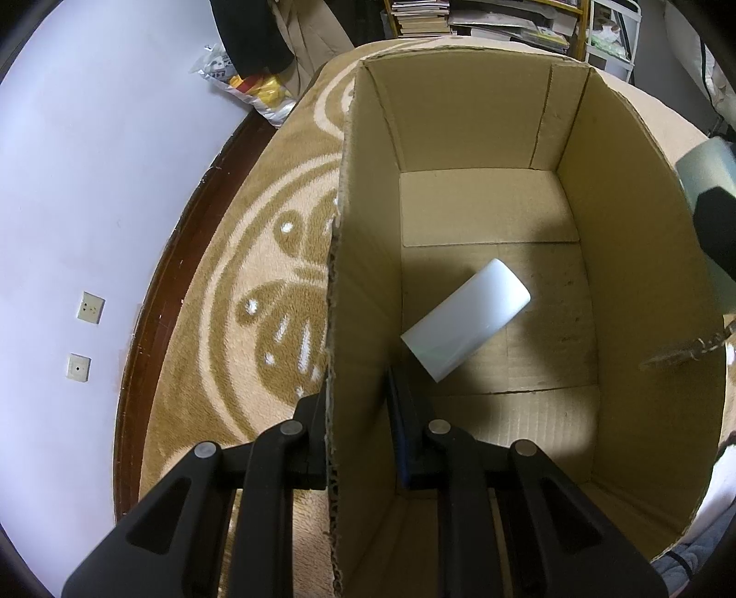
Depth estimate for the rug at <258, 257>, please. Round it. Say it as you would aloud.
Twenty-four centimetres.

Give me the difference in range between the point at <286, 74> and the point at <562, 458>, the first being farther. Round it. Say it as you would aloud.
Sixty centimetres.

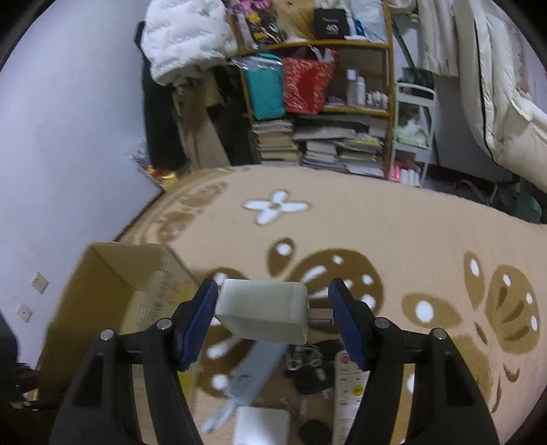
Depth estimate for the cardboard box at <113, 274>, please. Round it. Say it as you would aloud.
Twenty-two centimetres.

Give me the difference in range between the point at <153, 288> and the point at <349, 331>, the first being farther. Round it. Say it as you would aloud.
Six centimetres.

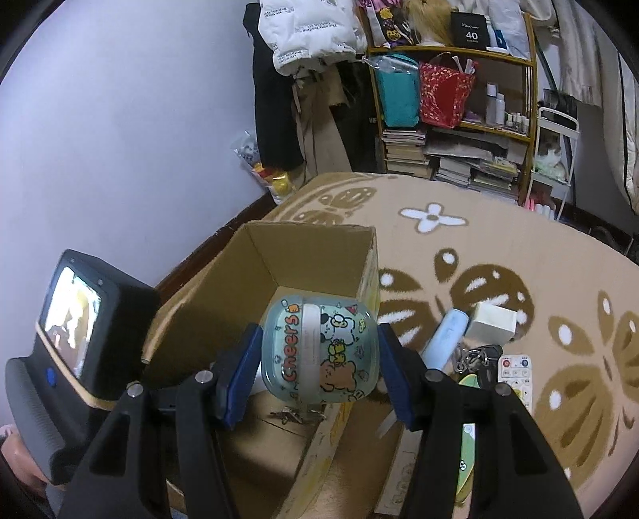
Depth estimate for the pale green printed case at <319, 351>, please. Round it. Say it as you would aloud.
Ten centimetres.

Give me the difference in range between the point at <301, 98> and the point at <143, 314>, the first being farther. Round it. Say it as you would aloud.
Seventy-six centimetres.

